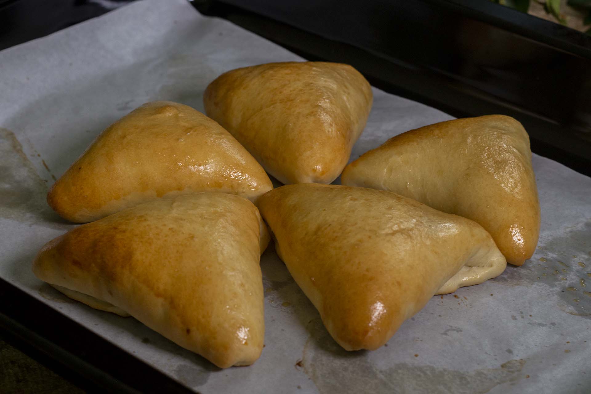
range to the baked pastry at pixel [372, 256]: 419 millimetres
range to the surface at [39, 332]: 405 millimetres
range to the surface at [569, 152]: 556 millimetres
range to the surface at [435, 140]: 493 millimetres
